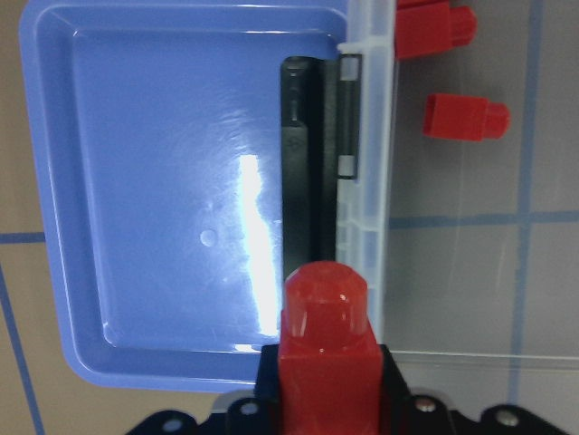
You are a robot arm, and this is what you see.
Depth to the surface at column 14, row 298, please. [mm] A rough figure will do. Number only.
403
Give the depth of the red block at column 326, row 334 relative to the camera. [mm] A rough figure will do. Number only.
127
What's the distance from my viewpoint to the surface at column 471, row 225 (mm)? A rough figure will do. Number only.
359
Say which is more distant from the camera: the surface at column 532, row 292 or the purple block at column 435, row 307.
not found
